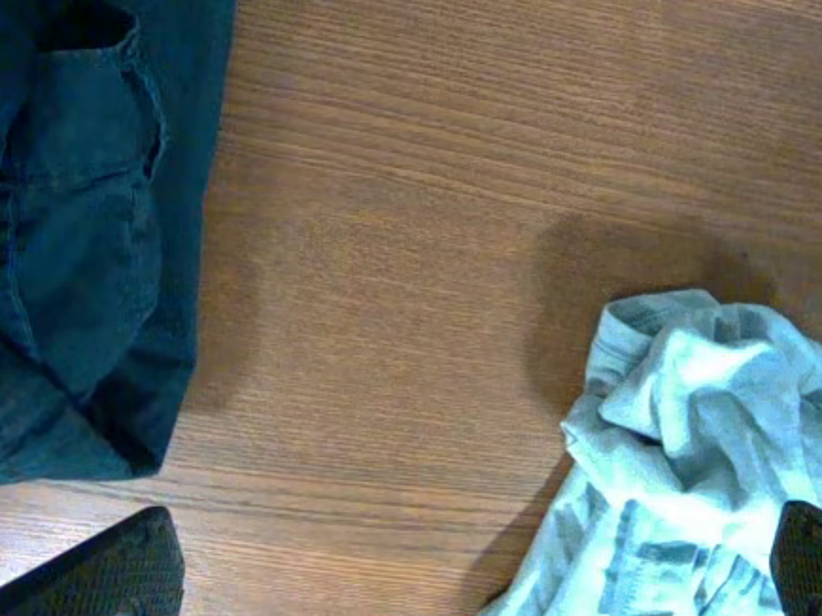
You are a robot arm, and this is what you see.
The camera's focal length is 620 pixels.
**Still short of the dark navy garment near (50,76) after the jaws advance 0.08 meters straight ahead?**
yes

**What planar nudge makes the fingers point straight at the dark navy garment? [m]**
0.134 left; 0.057 up

